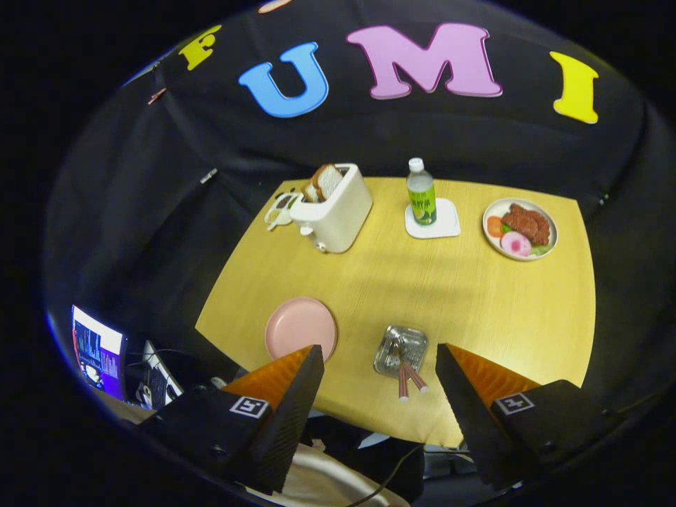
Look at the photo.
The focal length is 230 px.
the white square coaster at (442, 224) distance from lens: 537 millimetres
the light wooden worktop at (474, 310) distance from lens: 394 millimetres
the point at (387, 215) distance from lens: 651 millimetres
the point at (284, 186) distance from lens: 1011 millimetres
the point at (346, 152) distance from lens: 735 millimetres
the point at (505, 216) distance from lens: 449 millimetres
